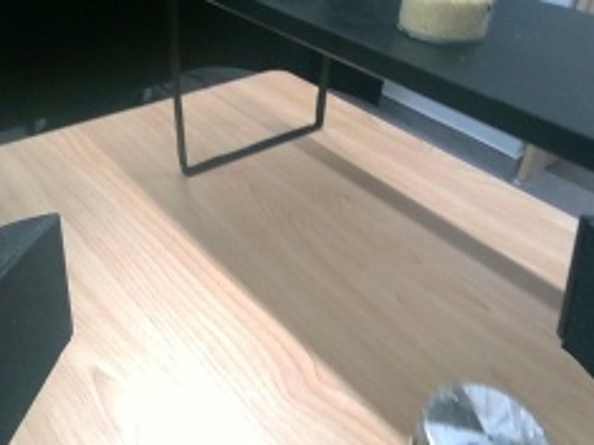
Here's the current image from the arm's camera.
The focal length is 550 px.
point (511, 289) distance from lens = 54 cm
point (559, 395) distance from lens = 44 cm
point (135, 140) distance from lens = 73 cm
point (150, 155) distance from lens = 70 cm
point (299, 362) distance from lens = 45 cm
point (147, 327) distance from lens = 47 cm
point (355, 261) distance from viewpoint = 56 cm
